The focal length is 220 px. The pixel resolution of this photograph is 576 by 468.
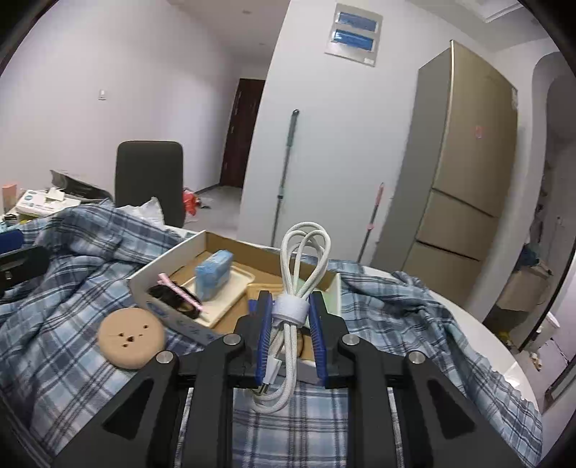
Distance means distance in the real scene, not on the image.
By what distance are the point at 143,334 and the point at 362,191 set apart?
1.336 metres

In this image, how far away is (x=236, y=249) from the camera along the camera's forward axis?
36.1 cm

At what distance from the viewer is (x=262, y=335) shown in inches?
3.17

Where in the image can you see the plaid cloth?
[72, 346]

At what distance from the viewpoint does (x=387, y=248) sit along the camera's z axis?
1.209 m

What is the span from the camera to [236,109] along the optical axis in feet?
11.450

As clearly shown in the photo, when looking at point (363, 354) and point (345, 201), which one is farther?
point (345, 201)

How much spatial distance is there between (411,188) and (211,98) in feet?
10.069

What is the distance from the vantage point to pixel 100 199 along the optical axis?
0.378m

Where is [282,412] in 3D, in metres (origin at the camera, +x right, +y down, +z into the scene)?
(-0.004, 0.155, 0.156)

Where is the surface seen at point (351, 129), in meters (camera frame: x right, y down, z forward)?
(0.389, -0.667, 1.165)

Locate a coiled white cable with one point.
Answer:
(292, 306)

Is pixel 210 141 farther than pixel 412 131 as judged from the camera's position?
Yes

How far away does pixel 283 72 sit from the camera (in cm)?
107.5

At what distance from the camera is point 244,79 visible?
3250 mm

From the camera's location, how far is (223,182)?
4028mm

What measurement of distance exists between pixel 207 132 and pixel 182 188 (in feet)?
8.121

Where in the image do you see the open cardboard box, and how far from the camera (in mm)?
(173,263), 290 mm

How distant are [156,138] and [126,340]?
242.5 centimetres

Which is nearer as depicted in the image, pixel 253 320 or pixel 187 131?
pixel 253 320

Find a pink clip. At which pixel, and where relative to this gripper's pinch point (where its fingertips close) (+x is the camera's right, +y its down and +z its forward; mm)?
(180, 292), offset (-128, 25, 108)
